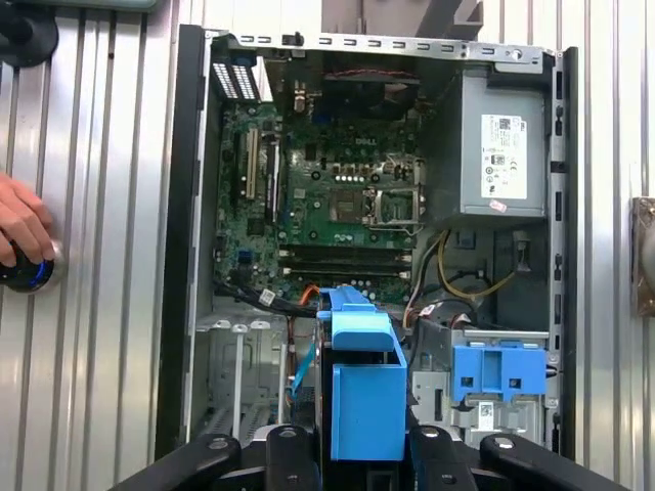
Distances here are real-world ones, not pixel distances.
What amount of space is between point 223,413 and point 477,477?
41.5cm

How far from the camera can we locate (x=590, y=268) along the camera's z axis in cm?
53.2

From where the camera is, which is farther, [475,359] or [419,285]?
[419,285]

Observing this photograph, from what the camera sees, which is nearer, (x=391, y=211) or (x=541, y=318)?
(x=541, y=318)

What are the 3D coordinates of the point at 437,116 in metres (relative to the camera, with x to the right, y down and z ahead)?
(0.125, -0.149, 0.451)

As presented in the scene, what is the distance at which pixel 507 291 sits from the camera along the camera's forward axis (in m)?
0.469

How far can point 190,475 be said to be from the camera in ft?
0.308

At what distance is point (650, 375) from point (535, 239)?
0.321m

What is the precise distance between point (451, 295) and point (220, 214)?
307mm

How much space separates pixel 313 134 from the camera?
51.2cm

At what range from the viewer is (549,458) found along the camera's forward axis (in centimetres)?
10.2

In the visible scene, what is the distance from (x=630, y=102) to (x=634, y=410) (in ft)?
1.351

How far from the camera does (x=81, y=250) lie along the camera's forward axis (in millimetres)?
514

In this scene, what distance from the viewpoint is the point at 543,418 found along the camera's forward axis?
1.175 feet

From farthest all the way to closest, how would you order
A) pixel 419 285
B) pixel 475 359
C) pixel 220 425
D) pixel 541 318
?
pixel 419 285, pixel 220 425, pixel 541 318, pixel 475 359

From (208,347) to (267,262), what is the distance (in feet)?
0.417

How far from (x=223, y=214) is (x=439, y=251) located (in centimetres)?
26.6

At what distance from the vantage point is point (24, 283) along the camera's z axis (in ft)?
1.563

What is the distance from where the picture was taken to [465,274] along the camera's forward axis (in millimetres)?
516

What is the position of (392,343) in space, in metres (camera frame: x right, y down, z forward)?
(0.019, 0.026, 0.115)

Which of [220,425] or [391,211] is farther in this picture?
[391,211]

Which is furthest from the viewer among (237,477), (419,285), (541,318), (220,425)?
(419,285)

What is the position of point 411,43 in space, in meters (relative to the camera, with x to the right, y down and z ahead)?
(0.077, -0.185, 0.360)
